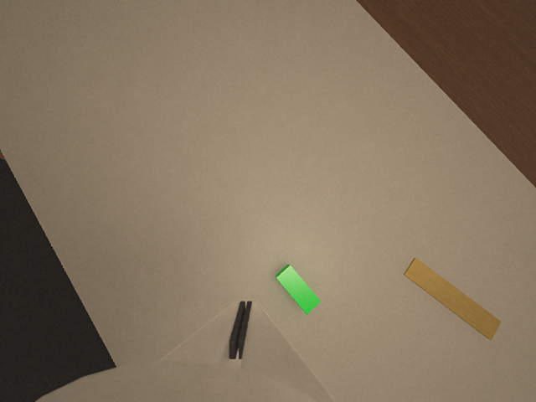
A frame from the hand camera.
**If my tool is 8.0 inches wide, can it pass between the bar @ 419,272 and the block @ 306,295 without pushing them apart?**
no

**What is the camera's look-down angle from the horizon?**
78°

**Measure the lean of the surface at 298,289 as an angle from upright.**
90°

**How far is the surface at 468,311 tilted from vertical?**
90°

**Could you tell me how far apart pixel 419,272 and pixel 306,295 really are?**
7.1 inches

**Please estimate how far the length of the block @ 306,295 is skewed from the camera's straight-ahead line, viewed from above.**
44°

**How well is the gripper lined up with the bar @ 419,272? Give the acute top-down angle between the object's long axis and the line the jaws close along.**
39°

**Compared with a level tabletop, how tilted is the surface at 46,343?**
90°

